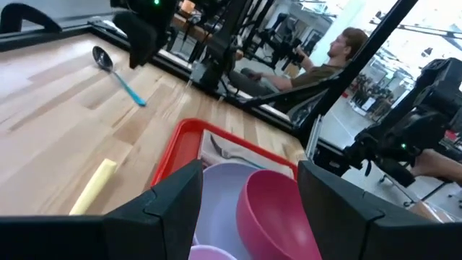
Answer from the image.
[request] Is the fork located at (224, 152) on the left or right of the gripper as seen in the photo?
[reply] Left.
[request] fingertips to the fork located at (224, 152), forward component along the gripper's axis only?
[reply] 13.8 inches.
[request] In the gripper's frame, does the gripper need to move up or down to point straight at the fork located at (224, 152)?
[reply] Down.
